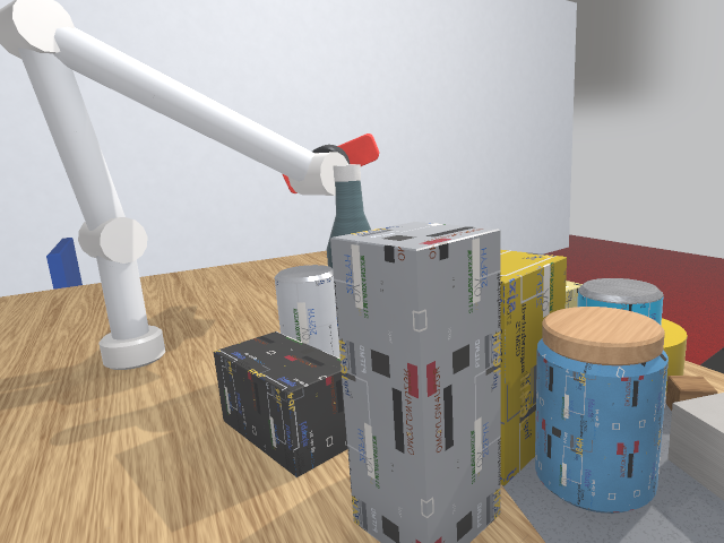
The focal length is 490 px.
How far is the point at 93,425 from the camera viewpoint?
49.7 cm

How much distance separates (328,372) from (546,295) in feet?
0.596

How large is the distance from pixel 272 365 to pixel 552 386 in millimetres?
227

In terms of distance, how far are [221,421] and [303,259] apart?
2.456ft

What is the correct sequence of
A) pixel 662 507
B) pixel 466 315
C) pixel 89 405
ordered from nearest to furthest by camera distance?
pixel 466 315, pixel 662 507, pixel 89 405

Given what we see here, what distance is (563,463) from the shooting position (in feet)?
1.057

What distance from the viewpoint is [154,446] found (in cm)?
45.2

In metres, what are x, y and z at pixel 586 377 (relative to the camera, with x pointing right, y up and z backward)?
(0.140, -0.066, -0.298)

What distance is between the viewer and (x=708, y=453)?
1.076 feet

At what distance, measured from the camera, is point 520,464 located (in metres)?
0.369

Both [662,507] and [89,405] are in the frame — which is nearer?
[662,507]

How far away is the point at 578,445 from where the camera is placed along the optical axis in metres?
0.311

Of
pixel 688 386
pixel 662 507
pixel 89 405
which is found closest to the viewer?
pixel 662 507

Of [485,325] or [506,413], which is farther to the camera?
[506,413]

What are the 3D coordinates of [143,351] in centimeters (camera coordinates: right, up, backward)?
(-26.7, -9.8, -62.7)

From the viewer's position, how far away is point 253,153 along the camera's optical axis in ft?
1.989

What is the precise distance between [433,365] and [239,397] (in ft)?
0.791

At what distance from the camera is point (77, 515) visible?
371 millimetres

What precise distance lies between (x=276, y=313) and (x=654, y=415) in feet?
1.959

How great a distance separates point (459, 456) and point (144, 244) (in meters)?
0.484

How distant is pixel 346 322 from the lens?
0.968ft

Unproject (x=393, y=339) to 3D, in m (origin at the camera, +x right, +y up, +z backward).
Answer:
(0.017, -0.037, -0.265)
